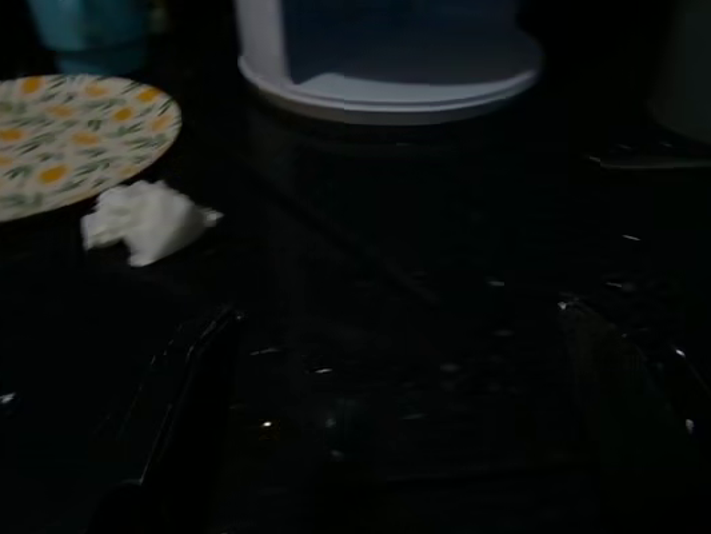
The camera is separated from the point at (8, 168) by 0.302 m.
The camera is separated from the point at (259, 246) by 0.251 m.
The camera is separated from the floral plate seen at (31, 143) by 0.326 m.
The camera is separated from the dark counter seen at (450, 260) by 0.241 m.
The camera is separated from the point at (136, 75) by 0.419 m.
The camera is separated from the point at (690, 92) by 0.318 m.
